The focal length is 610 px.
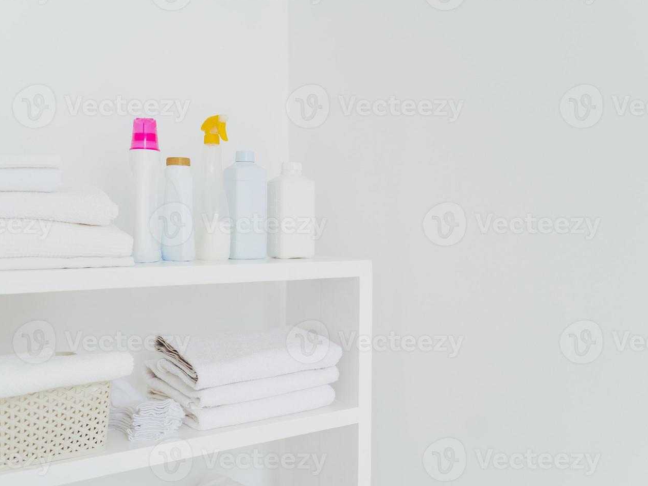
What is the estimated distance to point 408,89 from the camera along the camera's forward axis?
3.91 ft

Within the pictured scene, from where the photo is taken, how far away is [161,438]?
36.7 inches

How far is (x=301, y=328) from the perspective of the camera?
1185 millimetres

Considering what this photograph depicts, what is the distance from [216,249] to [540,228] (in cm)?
54

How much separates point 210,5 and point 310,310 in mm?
697

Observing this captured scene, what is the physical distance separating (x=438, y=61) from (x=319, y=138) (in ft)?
1.18

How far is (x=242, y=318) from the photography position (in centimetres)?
139

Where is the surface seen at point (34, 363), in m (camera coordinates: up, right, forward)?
(-0.16, -0.39, 0.82)

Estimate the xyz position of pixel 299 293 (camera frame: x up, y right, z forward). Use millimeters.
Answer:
(-103, -49, 1244)

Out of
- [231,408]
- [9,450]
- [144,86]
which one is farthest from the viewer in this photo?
[144,86]

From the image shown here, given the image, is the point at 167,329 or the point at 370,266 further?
the point at 167,329

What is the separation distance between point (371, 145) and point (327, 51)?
10.5 inches

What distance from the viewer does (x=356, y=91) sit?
1.31 meters

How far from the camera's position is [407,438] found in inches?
46.6

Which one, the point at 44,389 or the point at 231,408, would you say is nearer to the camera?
the point at 44,389

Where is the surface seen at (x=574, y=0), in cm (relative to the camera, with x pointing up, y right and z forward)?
(38, 39, 92)

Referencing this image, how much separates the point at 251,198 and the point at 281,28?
569mm

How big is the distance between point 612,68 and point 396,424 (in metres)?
0.75

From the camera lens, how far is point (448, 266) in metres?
1.11

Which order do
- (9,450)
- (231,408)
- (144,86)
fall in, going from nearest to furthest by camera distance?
(9,450) → (231,408) → (144,86)

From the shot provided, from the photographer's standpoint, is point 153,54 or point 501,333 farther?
point 153,54

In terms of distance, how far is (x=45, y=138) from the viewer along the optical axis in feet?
3.75

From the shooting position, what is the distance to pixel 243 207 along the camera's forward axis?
1069mm
